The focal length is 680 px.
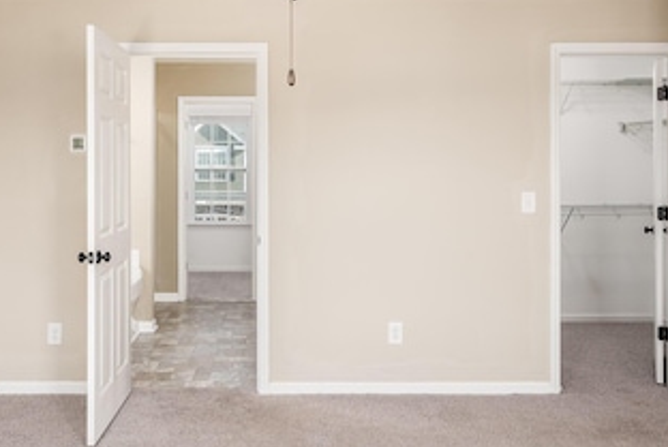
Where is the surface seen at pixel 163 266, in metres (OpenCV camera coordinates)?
(-1.78, 0.46, 7.22)

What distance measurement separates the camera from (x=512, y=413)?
139 inches

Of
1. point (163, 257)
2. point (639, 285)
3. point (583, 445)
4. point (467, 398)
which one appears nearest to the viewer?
point (583, 445)

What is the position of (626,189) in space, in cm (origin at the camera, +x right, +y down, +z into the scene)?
(260, -30, 602)

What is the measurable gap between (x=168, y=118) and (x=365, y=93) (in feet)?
13.2

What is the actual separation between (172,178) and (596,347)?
448 centimetres

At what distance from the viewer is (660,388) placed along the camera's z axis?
12.9 ft

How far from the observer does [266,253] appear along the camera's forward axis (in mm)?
3870

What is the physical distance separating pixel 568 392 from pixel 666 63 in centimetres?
198

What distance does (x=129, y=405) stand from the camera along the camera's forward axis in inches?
146

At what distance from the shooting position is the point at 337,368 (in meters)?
3.90

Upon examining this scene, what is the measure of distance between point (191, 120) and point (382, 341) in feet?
17.3

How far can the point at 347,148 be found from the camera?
388 centimetres

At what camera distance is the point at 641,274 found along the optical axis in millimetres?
5968

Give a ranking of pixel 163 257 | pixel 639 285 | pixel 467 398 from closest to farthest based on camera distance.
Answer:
1. pixel 467 398
2. pixel 639 285
3. pixel 163 257

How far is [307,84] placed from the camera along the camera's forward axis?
12.7 feet

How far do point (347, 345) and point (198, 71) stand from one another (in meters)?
4.33

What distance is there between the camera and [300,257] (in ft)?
12.8

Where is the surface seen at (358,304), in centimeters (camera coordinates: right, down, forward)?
(14, 47, 390)

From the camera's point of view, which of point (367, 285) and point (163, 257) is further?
point (163, 257)

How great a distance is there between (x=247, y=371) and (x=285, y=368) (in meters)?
0.59

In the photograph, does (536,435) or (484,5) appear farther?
(484,5)
